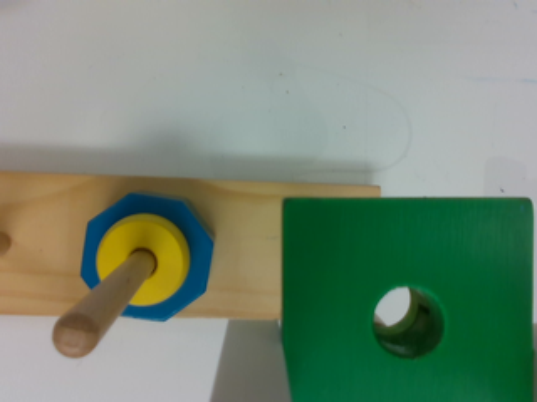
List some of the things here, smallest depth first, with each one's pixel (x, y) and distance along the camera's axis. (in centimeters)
- yellow round ring: [155, 233]; 26.6 cm
- blue octagonal block: [180, 213]; 28.6 cm
- wooden peg board: [46, 216]; 31.1 cm

